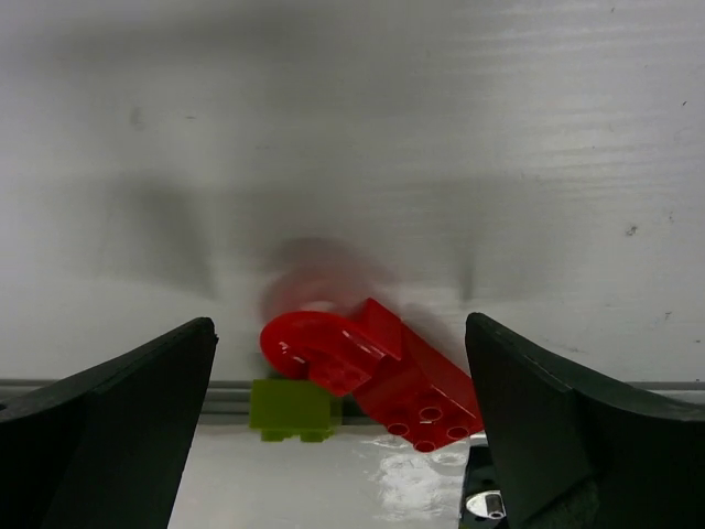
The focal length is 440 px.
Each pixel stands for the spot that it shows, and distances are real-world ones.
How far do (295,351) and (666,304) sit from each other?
0.13 meters

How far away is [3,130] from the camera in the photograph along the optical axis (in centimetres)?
12.6

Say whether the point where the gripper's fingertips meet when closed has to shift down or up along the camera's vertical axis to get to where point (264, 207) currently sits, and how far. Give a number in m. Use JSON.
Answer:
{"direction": "up", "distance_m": 0.038}

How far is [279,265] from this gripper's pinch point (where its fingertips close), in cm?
2.9

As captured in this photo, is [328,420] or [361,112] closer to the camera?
[361,112]

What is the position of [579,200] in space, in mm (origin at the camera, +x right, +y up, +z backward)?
(67, 20, -129)

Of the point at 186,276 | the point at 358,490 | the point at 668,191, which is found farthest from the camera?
the point at 358,490

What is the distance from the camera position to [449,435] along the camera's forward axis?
171 millimetres

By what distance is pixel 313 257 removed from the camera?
14.8 centimetres

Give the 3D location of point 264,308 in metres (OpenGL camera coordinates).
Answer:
(-0.034, -0.015, -0.164)

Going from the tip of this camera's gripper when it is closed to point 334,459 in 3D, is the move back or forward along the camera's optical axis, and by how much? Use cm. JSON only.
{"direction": "forward", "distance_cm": 7.1}

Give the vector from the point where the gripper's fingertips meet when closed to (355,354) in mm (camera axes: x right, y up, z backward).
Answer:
(5, -11, -2)

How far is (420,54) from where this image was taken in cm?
10.8

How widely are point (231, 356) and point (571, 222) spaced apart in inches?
5.42

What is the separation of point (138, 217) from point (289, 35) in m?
0.08

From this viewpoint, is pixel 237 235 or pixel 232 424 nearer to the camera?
pixel 237 235

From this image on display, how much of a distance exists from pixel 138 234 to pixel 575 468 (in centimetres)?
14.0

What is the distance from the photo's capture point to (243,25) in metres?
0.11

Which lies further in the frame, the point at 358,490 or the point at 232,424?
the point at 358,490

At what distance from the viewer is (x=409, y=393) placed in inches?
6.24

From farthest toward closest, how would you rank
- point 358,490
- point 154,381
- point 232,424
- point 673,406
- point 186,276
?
point 358,490 > point 232,424 > point 186,276 > point 154,381 > point 673,406

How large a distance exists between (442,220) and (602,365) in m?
0.10

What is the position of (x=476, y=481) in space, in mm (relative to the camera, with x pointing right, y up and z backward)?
(67, -118, -238)

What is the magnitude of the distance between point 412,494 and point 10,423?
219mm

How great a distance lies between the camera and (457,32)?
10.4 centimetres

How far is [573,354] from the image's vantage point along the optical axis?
16.9 cm

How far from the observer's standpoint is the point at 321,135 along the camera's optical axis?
4.79 inches
